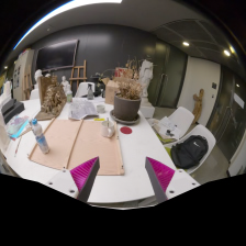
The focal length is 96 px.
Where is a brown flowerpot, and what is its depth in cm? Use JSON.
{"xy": [128, 108], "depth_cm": 72.0}
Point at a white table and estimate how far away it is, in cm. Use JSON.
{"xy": [132, 176], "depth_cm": 40.2}
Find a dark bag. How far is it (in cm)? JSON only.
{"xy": [189, 152], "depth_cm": 76.6}
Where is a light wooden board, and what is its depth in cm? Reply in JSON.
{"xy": [57, 143], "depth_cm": 48.0}
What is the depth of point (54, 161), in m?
0.367
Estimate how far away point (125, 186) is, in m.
0.353
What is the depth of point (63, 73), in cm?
206.3
